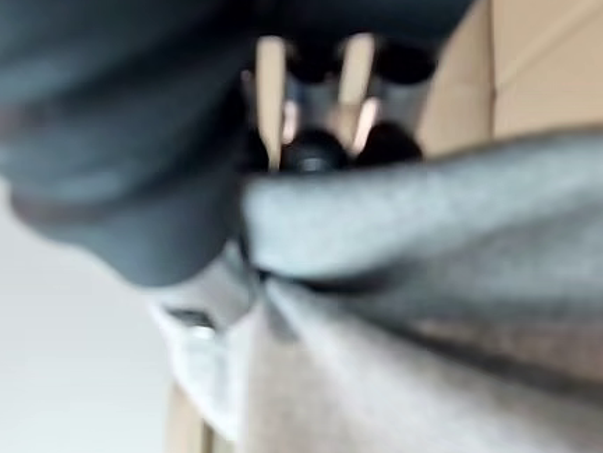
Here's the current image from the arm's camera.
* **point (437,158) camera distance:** 0.085 meters
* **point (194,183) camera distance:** 0.062 meters
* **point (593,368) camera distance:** 0.076 meters
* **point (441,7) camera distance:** 0.089 meters
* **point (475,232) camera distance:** 0.084 meters
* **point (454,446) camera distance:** 0.068 meters
